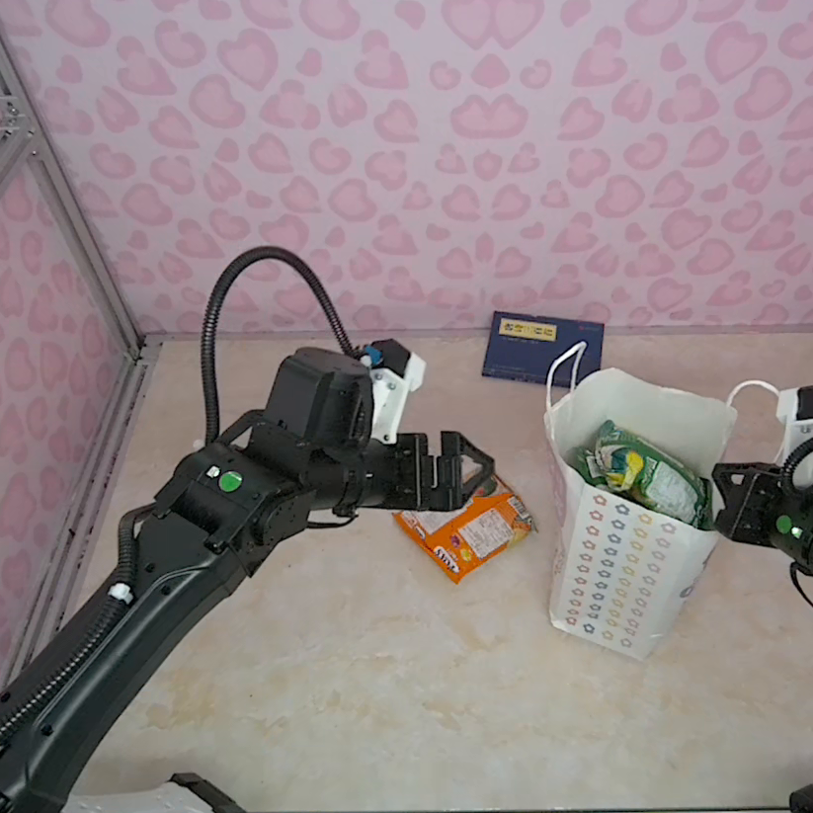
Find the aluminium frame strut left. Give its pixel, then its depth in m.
(8, 152), 0.882 m
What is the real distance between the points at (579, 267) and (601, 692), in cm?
63.6
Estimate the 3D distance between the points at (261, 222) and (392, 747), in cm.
73.7
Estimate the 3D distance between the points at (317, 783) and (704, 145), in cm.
93.8
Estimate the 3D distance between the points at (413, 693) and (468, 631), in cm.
10.0
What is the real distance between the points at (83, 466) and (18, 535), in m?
0.173
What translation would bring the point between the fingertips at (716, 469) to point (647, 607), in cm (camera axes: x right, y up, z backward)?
-4.9, -15.6, -7.1
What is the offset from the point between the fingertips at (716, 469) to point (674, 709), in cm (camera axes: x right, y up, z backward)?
-0.4, -28.9, -12.2
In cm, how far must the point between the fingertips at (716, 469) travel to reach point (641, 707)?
31.4
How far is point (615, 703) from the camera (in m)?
0.852
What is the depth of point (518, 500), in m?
1.004
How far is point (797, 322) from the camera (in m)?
1.268
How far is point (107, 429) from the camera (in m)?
1.163
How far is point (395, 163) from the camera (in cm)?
103.0
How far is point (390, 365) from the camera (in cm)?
63.6
